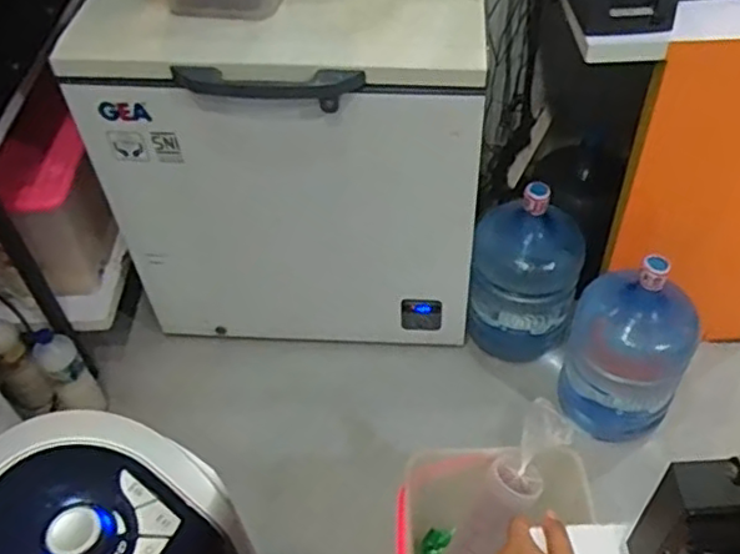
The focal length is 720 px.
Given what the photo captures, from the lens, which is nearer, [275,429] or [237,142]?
[237,142]

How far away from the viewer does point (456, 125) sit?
139.6 centimetres

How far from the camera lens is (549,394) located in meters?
1.78

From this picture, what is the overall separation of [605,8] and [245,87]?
673 mm

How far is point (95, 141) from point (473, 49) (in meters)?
0.79

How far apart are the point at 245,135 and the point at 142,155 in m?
0.23

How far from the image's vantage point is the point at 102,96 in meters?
1.44

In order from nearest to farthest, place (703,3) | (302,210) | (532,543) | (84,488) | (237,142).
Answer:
(84,488), (532,543), (703,3), (237,142), (302,210)

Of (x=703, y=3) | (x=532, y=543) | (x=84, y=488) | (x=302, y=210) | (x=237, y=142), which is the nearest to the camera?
(x=84, y=488)

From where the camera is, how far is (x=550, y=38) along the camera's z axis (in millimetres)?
1909

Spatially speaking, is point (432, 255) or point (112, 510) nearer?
point (112, 510)

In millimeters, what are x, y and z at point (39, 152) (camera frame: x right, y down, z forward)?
(-707, -268, 1606)

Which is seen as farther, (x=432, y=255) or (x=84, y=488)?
(x=432, y=255)

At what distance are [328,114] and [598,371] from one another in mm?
809

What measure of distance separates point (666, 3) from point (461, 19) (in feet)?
1.28

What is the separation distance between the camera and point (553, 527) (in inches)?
25.21

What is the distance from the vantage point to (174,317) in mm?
1913

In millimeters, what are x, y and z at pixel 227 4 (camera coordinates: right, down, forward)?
(-282, -545, 1462)

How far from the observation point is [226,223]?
1732 millimetres

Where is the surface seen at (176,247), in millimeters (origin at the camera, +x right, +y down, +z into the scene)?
(-468, -72, 1798)

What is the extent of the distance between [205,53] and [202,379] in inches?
34.11

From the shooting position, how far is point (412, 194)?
5.140 ft

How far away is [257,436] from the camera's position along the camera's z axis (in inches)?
71.51
